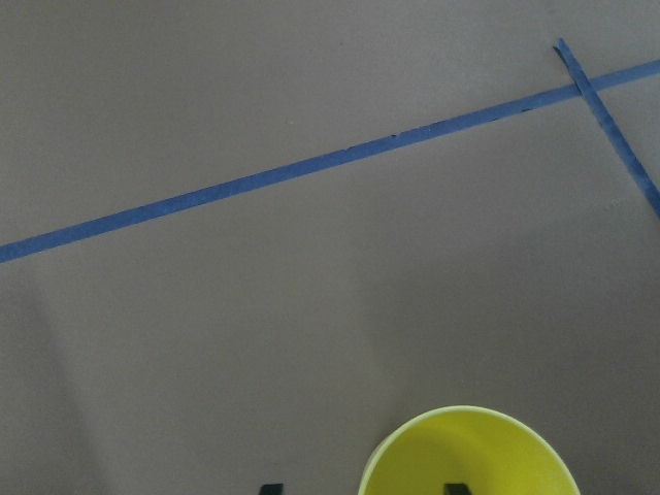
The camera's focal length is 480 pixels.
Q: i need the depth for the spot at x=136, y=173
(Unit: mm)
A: 286
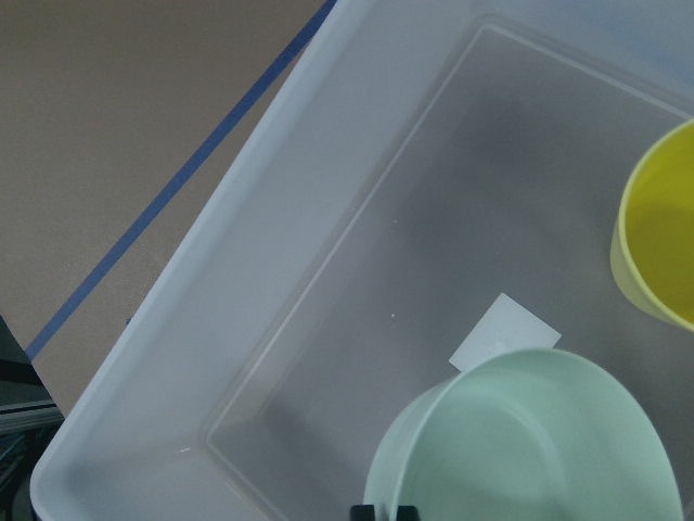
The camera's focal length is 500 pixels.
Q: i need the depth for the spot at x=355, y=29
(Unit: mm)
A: 217
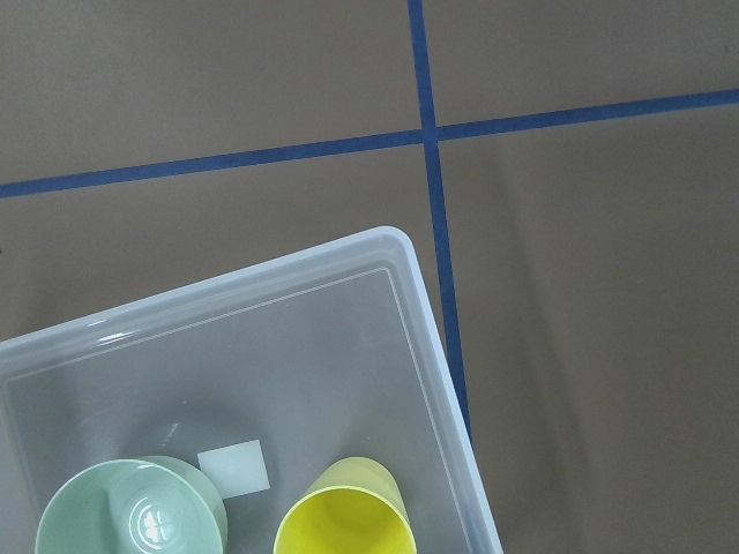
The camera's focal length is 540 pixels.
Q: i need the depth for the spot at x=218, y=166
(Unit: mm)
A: 378
